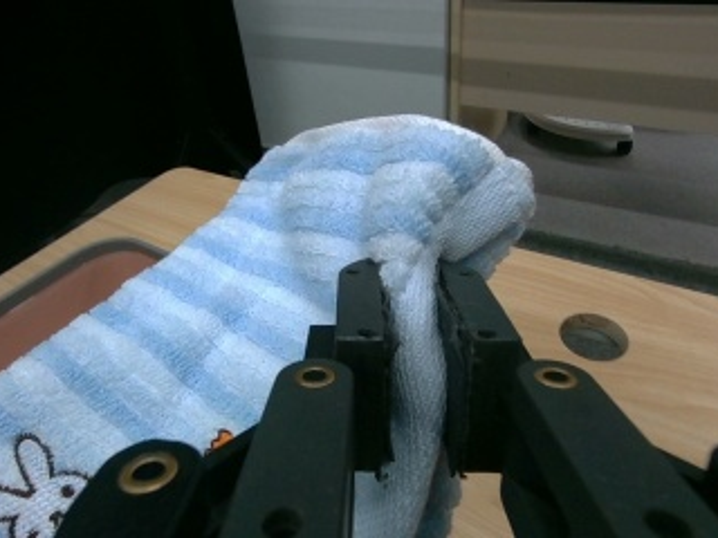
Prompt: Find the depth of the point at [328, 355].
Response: 8.4cm.

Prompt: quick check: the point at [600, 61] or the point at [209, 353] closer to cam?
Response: The point at [209, 353].

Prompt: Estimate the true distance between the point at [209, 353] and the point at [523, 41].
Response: 133.4cm.

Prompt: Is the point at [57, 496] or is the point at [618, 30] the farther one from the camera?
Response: The point at [618, 30].

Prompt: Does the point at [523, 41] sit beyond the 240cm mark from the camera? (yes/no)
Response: No.

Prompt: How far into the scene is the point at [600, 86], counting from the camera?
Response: 119.9cm.

